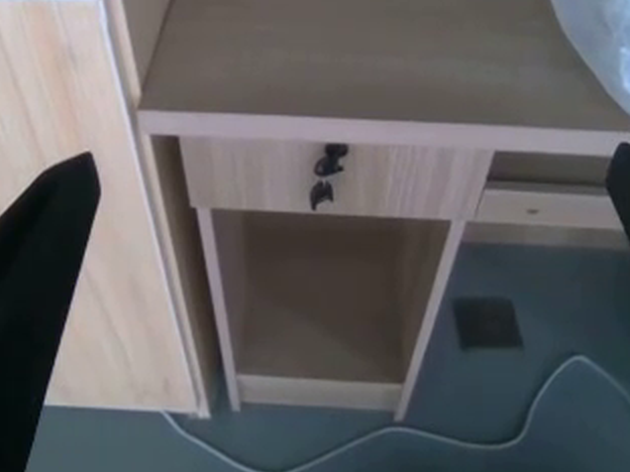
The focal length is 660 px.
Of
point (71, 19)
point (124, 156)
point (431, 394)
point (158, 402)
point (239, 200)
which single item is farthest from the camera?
point (431, 394)

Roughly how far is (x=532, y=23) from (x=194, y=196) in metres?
0.356

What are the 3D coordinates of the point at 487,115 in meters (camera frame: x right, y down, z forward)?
(0.139, -0.098, 0.542)

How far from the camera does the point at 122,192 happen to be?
59.7 cm

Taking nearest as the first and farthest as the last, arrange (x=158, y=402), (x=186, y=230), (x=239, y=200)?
(x=239, y=200) → (x=186, y=230) → (x=158, y=402)

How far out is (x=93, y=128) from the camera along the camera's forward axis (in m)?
0.536

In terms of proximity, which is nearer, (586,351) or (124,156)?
(124,156)

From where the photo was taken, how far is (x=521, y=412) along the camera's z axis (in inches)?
41.22

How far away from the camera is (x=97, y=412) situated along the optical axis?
100.3 centimetres

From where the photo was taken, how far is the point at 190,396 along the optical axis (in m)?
0.913

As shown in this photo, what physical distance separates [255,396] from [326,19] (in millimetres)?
601

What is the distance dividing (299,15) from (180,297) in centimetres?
33.3

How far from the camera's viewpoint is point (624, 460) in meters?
1.019

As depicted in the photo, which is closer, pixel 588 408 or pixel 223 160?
pixel 223 160

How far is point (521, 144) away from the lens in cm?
54.3

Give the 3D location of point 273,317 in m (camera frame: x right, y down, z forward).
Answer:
(-0.065, 0.123, 1.006)

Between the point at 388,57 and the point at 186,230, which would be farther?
the point at 186,230

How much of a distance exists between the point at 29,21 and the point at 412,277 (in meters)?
0.590

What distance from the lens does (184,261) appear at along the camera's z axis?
2.370ft

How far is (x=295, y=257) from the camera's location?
106.8 cm

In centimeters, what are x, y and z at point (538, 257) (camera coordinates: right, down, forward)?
(39.5, 3.7, 120.5)

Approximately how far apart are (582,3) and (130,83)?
378 millimetres

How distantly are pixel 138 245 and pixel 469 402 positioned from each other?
622 millimetres
